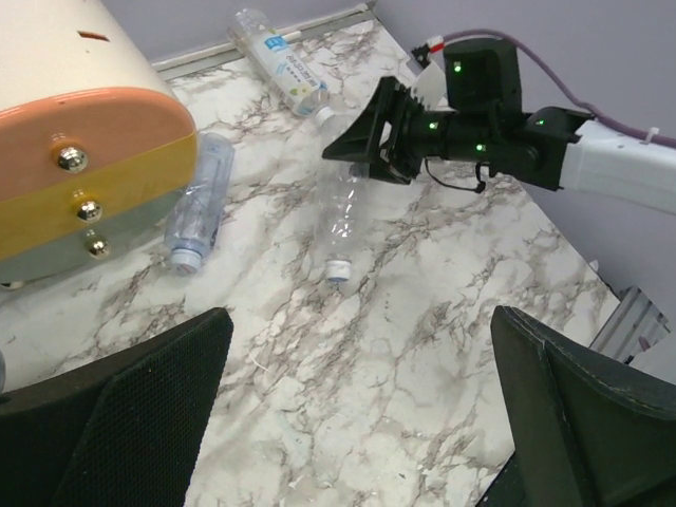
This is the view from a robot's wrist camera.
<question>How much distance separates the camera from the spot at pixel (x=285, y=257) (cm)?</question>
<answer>Approximately 61.4 cm.</answer>
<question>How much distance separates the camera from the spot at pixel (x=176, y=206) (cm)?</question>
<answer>Approximately 55.8 cm.</answer>
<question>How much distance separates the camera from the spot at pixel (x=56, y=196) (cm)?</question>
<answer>Approximately 39.4 cm.</answer>
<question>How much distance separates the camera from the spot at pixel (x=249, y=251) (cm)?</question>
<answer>Approximately 60.2 cm.</answer>
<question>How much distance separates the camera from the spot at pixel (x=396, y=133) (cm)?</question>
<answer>Approximately 52.1 cm.</answer>
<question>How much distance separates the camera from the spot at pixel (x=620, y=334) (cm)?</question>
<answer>Approximately 73.6 cm.</answer>
